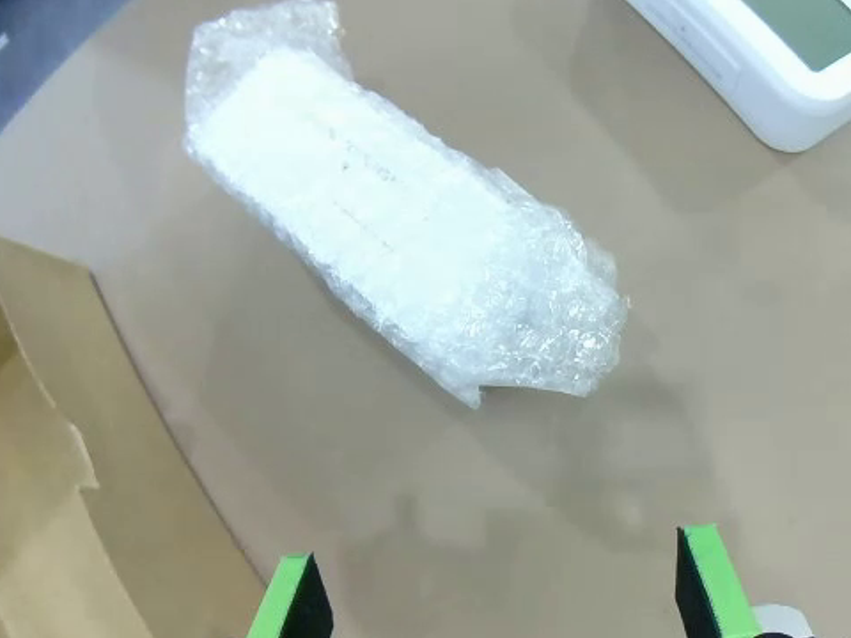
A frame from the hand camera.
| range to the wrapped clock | 183 mm. |
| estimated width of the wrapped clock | 55 mm. |
